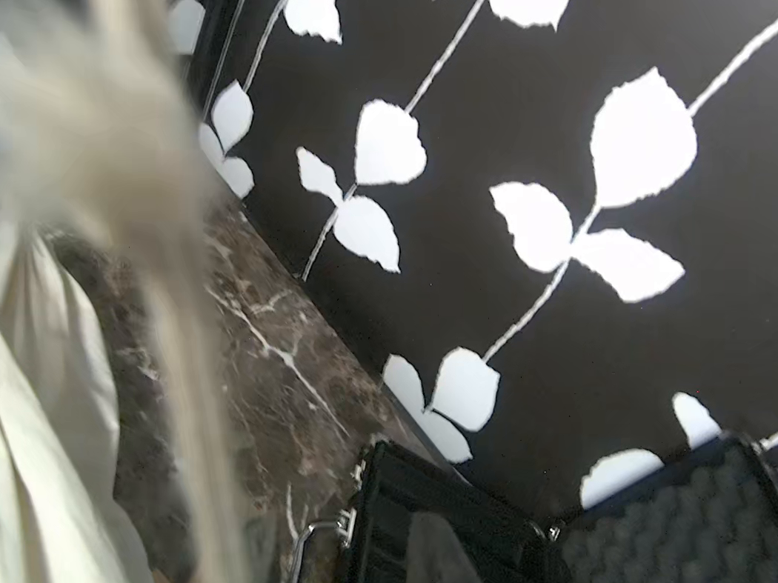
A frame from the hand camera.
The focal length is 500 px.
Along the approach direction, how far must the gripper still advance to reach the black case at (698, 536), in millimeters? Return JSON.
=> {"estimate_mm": 195}
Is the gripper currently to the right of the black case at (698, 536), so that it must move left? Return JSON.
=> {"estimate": false}
